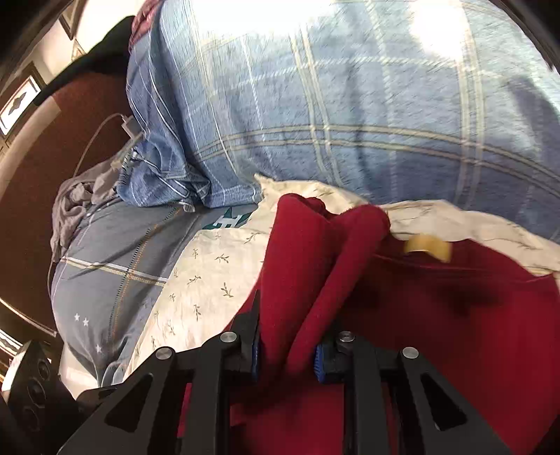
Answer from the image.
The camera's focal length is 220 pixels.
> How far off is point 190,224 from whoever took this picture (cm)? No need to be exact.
37 cm.
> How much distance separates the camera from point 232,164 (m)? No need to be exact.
0.30 m.
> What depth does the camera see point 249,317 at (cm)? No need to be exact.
9 cm.
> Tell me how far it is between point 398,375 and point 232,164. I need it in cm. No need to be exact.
31 cm.
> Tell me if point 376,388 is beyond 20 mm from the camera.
Yep.
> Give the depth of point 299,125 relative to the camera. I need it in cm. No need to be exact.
22 cm.
